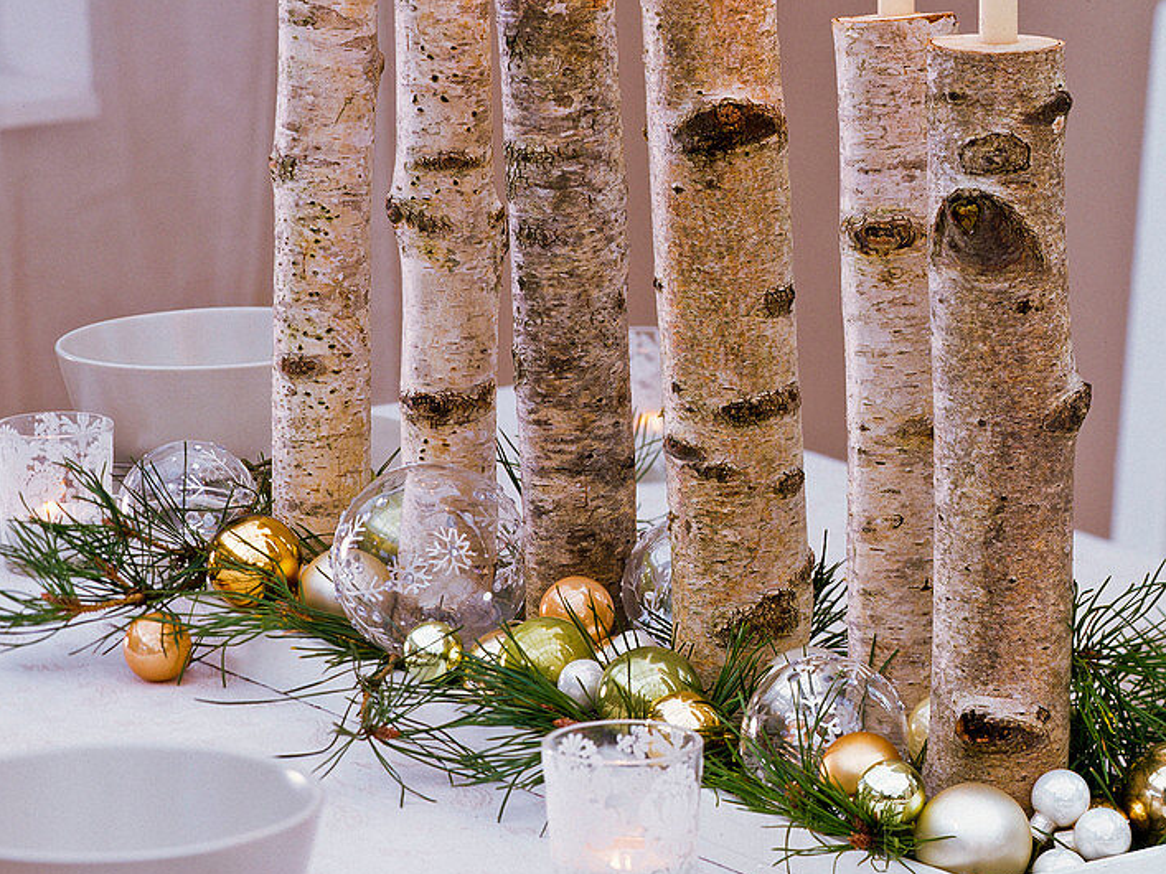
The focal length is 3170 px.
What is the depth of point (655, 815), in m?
1.201
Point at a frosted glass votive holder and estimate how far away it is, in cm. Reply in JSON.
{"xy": [622, 827], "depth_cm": 120.6}
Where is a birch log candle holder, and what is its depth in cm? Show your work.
Position in the image: (1001, 411)
Edges: (996, 46), (1001, 785)
Apparent span = sqrt((1001 - 996)**2 + (785 - 46)**2) = 739 px
Real span ~ 28.6 cm
Distance = focal length * real span / apparent span = 3170 * 28.6 / 739 = 122.7 cm
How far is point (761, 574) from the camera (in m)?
1.380
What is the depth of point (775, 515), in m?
1.379
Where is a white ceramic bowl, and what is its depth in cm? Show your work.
Position in the image: (175, 378)
Edges: (63, 371), (269, 383)
Apparent span = sqrt((269 - 63)**2 + (383 - 371)**2) = 206 px
Real span ~ 12.0 cm
Distance = focal length * real span / apparent span = 3170 * 12.0 / 206 = 184.7 cm
